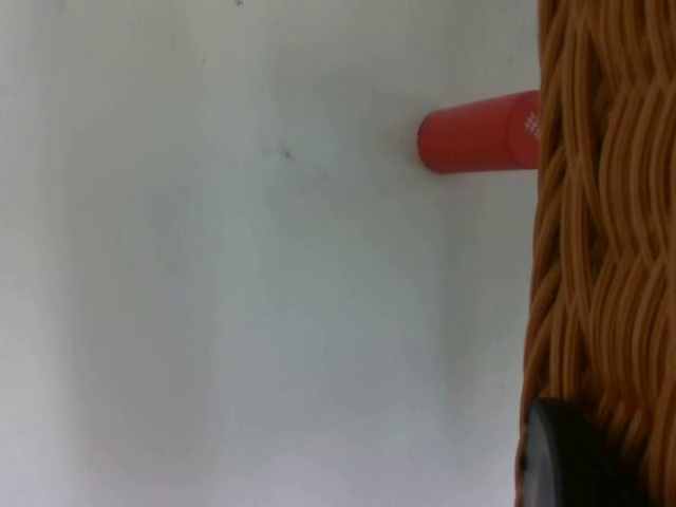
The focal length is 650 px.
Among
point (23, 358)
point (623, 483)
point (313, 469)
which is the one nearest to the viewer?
point (623, 483)

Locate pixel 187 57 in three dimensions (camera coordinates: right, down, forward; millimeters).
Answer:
(-57, -77, 241)

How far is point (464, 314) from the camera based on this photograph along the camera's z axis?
0.997 ft

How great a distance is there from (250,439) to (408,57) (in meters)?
0.17

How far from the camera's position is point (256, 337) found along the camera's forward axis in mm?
259

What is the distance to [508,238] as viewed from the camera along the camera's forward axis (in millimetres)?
313

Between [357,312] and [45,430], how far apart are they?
0.415ft

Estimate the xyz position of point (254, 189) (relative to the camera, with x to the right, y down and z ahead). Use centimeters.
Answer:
(-3.5, -3.0, 25.5)

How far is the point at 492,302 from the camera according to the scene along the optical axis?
31.1 cm

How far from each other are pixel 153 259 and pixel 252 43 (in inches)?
3.59

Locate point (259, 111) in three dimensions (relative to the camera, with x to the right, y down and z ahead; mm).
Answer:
(-32, -60, 254)

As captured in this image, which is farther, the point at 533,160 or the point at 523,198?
the point at 523,198

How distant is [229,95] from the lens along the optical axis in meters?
0.25

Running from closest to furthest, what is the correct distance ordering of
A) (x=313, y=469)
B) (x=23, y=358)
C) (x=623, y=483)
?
(x=623, y=483) → (x=23, y=358) → (x=313, y=469)

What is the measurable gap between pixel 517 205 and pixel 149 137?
0.17 metres

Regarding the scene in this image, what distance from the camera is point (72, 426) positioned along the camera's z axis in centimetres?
23.1

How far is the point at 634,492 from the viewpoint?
109 millimetres

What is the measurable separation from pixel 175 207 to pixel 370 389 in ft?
0.37

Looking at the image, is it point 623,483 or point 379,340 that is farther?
point 379,340

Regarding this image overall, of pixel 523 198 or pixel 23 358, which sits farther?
pixel 523 198

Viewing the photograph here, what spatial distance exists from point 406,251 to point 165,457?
0.428 ft

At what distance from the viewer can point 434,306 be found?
11.66 inches

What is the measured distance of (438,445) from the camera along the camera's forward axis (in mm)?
301
